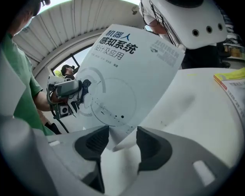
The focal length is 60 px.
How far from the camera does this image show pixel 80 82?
0.351 feet

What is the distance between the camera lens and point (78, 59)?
1.579 meters

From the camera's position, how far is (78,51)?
1508 millimetres

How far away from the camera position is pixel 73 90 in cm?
10.3
